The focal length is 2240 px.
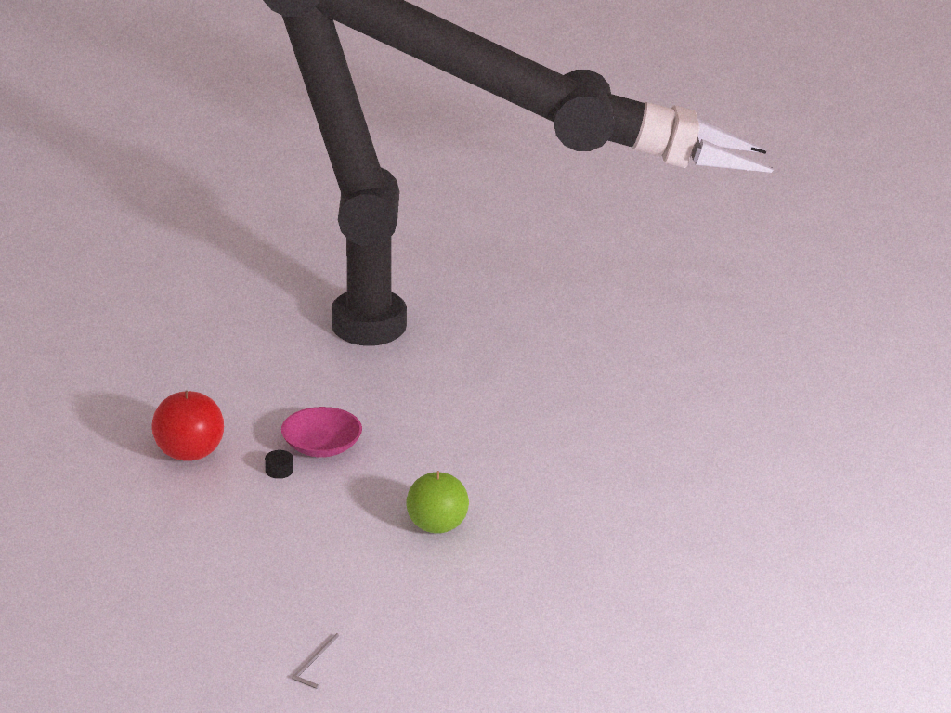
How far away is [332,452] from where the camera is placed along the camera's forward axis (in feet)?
8.60

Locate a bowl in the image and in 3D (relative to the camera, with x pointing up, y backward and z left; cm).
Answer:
(321, 431), at (-9.0, -268.8, 18.5)

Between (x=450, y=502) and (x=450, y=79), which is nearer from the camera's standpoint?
(x=450, y=502)

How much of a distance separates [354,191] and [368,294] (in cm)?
14.7

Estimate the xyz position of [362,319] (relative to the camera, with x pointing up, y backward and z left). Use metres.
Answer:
(0.047, -2.853, 0.144)

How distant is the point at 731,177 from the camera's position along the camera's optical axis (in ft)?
10.82

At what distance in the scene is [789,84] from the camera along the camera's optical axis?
358.5 cm

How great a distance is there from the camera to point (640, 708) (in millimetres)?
2275

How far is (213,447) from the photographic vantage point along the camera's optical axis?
2614 mm

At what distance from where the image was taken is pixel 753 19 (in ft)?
12.48

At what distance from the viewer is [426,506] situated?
8.156 ft

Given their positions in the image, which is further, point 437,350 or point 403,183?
point 403,183

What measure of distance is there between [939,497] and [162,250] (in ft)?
3.66

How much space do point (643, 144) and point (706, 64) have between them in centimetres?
94.6

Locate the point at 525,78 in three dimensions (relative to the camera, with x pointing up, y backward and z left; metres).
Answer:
(0.335, -2.696, -0.060)

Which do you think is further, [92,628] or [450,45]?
[450,45]

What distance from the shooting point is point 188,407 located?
102.17 inches

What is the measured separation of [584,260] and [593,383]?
318 mm
